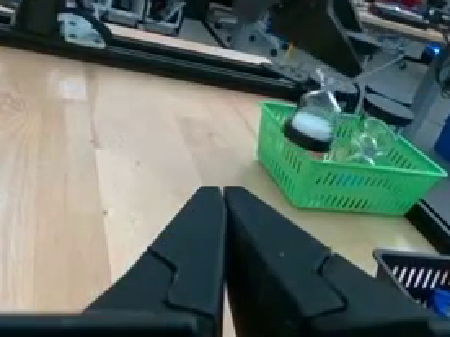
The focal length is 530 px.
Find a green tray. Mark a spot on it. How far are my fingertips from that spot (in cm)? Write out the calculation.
Where the fingertips would meet: at (219, 206), depth: about 10.9 cm
Green tray: at (331, 186), depth: about 46.3 cm
Ahead = object depth - fingertip depth = 46.3 - 10.9 = 35.4 cm
Right of the fingertips: about 13.3 cm
Down from the fingertips: about 4.3 cm
Distance = sqrt(ahead^2 + right^2 + down^2) = sqrt(35.4^2 + 13.3^2 + 4.3^2) = 38.1 cm
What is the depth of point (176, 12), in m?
2.338
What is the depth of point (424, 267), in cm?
34.9
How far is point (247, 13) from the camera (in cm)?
36.9
